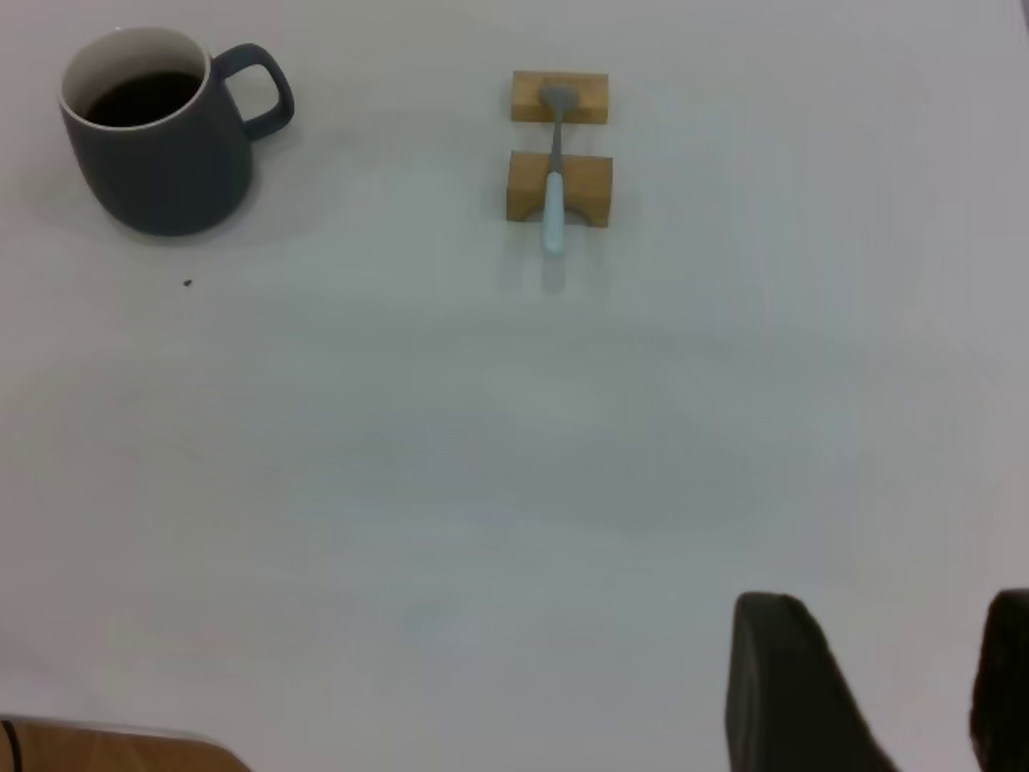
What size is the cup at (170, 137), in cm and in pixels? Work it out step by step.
Physical size: about 11.2 cm
Edges: (153, 235), (188, 37)
Size in pixels = sqrt((188 - 153)^2 + (235 - 37)^2) = 201 px
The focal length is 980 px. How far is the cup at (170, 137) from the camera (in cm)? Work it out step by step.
Distance = focal length * physical size / size in pixels = 980 * 11.2 / 201 = 54.6 cm
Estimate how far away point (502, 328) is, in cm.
54.7
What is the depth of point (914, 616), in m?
0.468
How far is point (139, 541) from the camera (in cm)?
48.1
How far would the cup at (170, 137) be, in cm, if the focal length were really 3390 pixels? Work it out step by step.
Distance = focal length * physical size / size in pixels = 3390 * 11.2 / 201 = 188.9 cm
